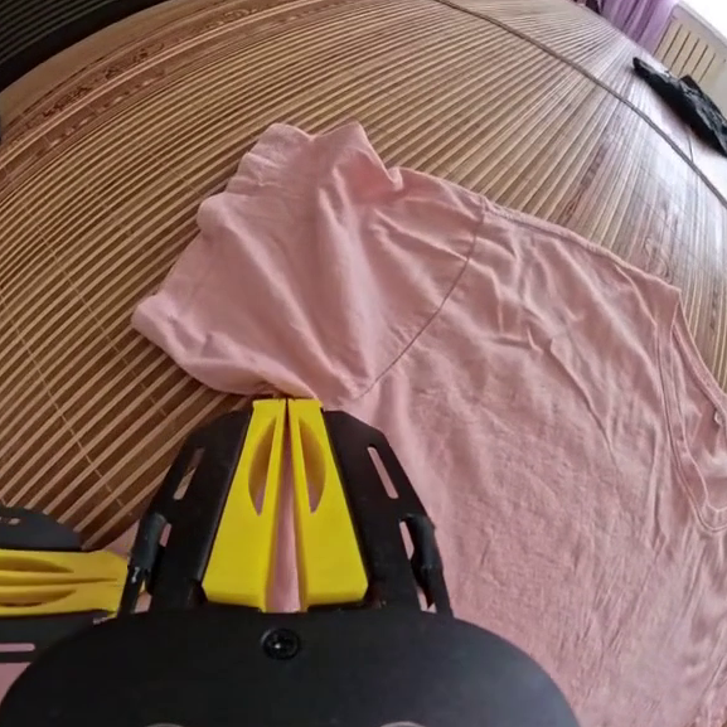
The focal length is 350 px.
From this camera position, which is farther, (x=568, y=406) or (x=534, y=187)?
(x=534, y=187)

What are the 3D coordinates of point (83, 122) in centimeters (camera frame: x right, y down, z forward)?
(-29.4, -27.3, 25.4)

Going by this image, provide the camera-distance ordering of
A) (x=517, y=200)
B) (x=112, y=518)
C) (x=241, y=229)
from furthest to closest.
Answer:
1. (x=517, y=200)
2. (x=241, y=229)
3. (x=112, y=518)

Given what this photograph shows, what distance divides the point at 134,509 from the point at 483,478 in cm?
20.4

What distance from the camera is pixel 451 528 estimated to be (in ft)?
0.618

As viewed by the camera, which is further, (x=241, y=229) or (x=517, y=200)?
(x=517, y=200)

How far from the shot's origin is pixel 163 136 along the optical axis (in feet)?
0.840

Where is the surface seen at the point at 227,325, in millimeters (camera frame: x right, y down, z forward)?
(-79, -22, 195)

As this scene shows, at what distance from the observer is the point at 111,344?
19.1 cm

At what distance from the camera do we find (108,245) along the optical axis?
0.212 m

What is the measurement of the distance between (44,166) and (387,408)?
40.1cm

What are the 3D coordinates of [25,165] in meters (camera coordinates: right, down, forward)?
(-0.350, -0.220, 0.227)

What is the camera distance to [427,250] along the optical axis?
0.246 meters

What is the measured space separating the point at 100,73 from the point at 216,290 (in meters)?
0.441

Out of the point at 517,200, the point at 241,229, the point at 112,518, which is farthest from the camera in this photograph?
the point at 517,200

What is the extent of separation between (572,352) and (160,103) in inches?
17.35

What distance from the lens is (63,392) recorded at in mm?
175

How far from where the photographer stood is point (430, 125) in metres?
0.296

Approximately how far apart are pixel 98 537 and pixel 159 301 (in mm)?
151

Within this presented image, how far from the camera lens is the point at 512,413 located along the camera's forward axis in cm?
21.6

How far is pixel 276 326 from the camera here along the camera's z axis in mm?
199

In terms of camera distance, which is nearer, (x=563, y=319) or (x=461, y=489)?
(x=461, y=489)

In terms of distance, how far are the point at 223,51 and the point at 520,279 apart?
1.410 feet
